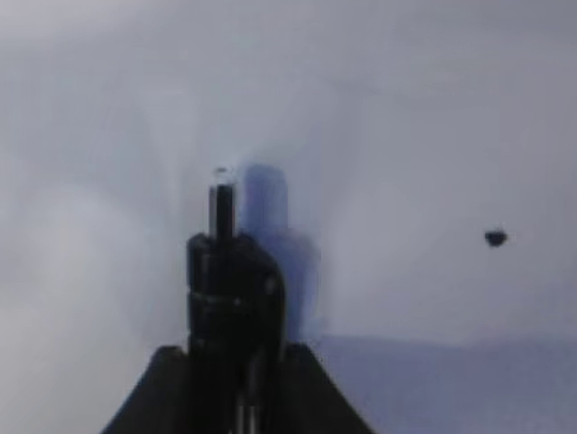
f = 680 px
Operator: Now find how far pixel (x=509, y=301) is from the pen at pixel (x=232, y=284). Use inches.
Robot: ~1.8 inches
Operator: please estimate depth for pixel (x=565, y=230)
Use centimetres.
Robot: ~10.9 centimetres
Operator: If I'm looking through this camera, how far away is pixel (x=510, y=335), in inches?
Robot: ~4.6 inches
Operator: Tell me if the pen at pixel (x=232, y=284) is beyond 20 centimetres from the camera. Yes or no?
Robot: No
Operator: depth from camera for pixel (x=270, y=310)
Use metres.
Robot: ~0.112 metres
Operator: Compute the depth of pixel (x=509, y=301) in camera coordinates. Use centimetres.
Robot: ~11.4 centimetres
